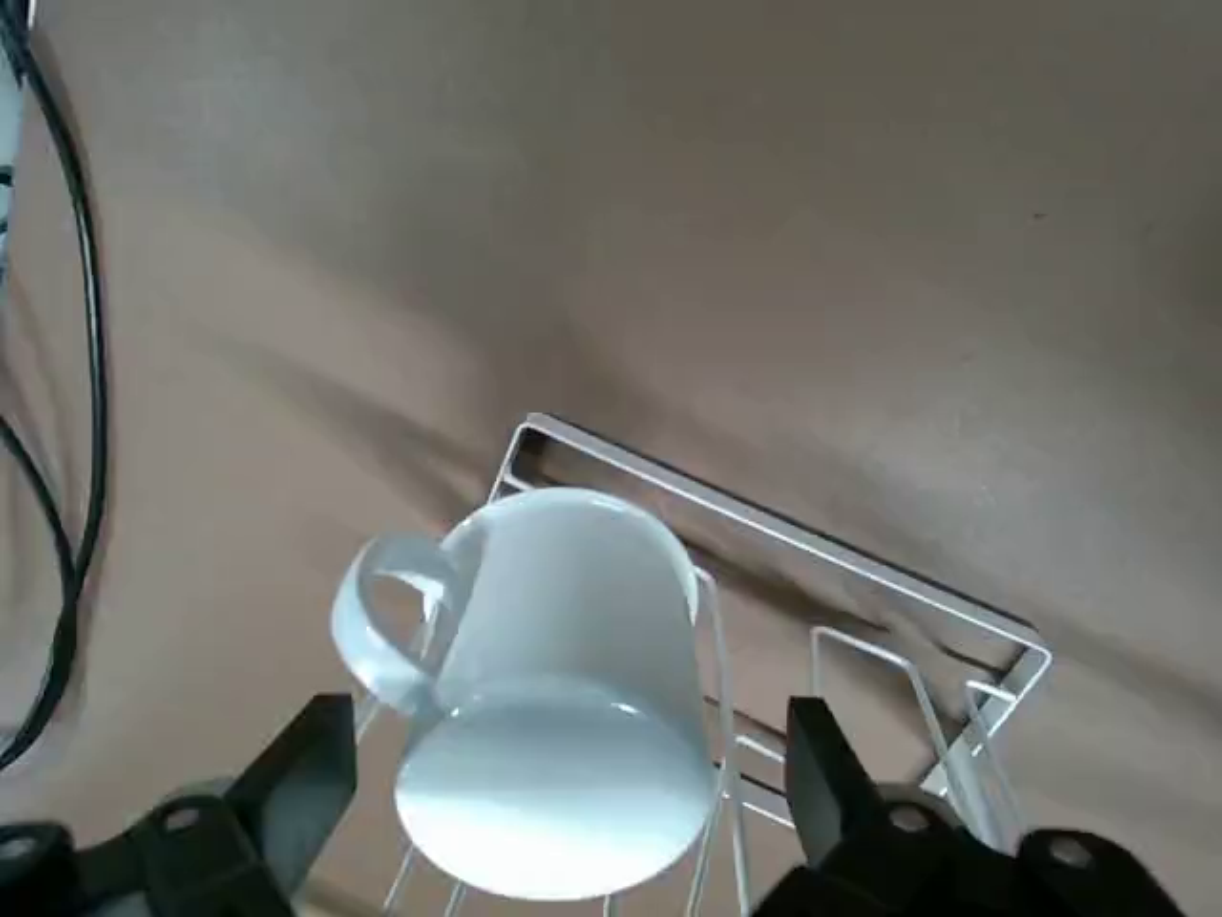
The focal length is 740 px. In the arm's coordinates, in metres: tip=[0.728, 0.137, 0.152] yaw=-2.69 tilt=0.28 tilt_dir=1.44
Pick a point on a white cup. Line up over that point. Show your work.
White cup: at (552, 707)
Spot straight below the gripper: (575, 709)
Gap right in the picture ~ -0.002 m
Gap up in the picture ~ 0.007 m
Picture right, in the arm's axes = (cos(yaw), sin(yaw)) = (cos(-2.69), sin(-2.69)) = (-0.900, -0.436)
Picture up, in the arm's axes = (-sin(yaw), cos(yaw)) = (0.436, -0.900)
Move = gap right * picture right + gap up * picture up = -0.002 * (-0.900, -0.436) + 0.007 * (0.436, -0.900) = (0.005, -0.005) m
Goal = tip + move = (0.728, 0.137) + (0.005, -0.005) = (0.733, 0.132) m
Distance to move = sqrt(0.005**2 + (-0.005)**2) = 0.007 m
Lined up already (within 0.02 m)? 0.007 < 0.02, so yes
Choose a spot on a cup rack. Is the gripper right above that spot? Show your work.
Cup rack: at (884, 572)
Spot straight below the gripper: (575, 709)
Gap right in the picture ~ 0.092 m
Gap up in the picture ~ -0.042 m (measured parallel to the ground, though from here the point appears above the landing spot)
Picture right, in the arm's axes = (cos(yaw), sin(yaw)) = (cos(-2.69), sin(-2.69)) = (-0.900, -0.436)
Picture up, in the arm's axes = (-sin(yaw), cos(yaw)) = (0.436, -0.900)
Move = gap right * picture right + gap up * picture up = 0.092 * (-0.900, -0.436) + (-0.042) * (0.436, -0.900) = (-0.101, -0.002) m
Goal = tip + move = (0.728, 0.137) + (-0.101, -0.002) = (0.627, 0.135) m
Distance to move = sqrt((-0.101)**2 + (-0.002)**2) = 0.101 m
Lined up (within 0.02 m)? 0.101 >= 0.02, so no
